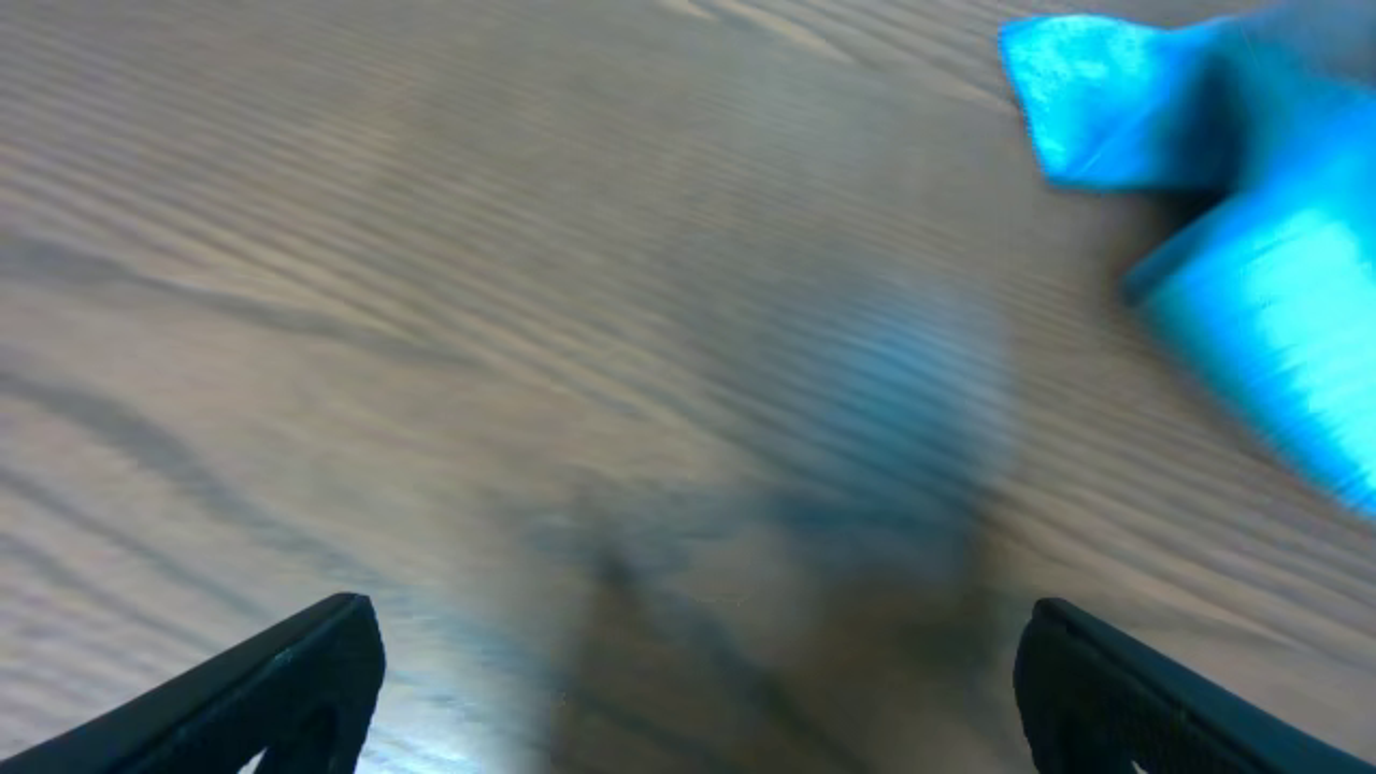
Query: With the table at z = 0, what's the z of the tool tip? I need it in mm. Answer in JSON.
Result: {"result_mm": 96}
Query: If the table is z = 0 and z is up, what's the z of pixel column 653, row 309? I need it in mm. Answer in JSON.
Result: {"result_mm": 0}
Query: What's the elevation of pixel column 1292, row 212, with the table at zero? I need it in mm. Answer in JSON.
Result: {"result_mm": 56}
